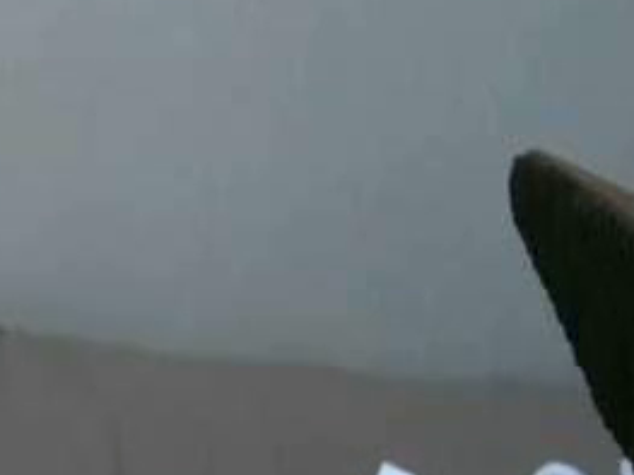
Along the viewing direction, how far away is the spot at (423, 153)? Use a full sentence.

The spot at (423, 153) is at a depth of 64.1 cm.

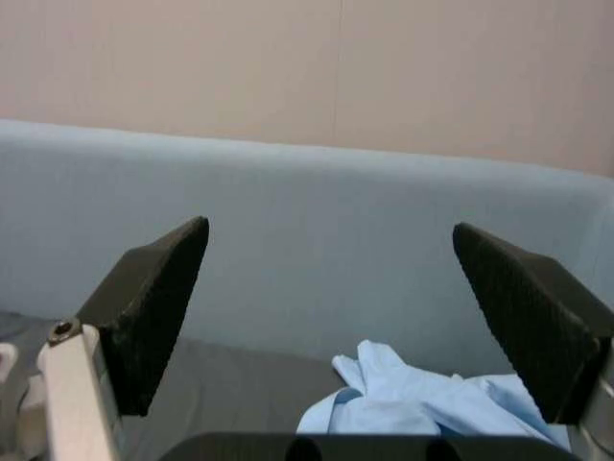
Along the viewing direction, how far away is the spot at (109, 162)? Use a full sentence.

The spot at (109, 162) is at a depth of 60.1 cm.

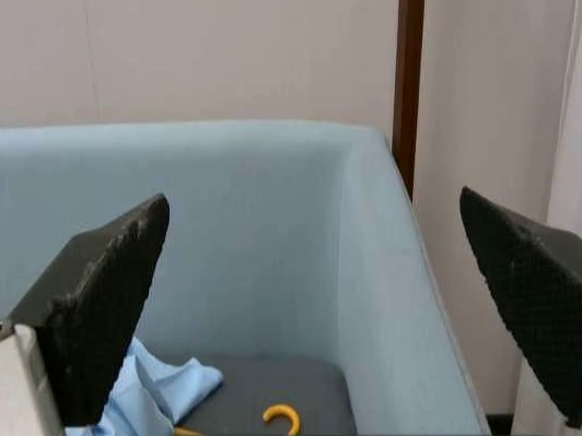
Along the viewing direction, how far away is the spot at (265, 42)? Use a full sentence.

The spot at (265, 42) is at a depth of 79.4 cm.

